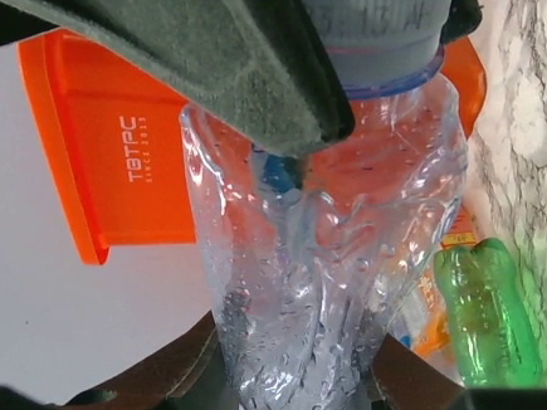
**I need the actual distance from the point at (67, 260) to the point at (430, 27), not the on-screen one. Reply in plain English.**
The distance is about 71.2cm.

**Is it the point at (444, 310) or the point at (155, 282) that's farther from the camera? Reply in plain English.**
That's the point at (155, 282).

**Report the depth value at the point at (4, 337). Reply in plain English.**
That's 68.7cm.

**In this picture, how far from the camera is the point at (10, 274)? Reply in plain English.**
About 69.8cm.

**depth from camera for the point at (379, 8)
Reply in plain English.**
It's roughly 7.4cm from the lens.

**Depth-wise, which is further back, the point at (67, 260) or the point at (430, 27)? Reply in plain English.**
The point at (67, 260) is further.

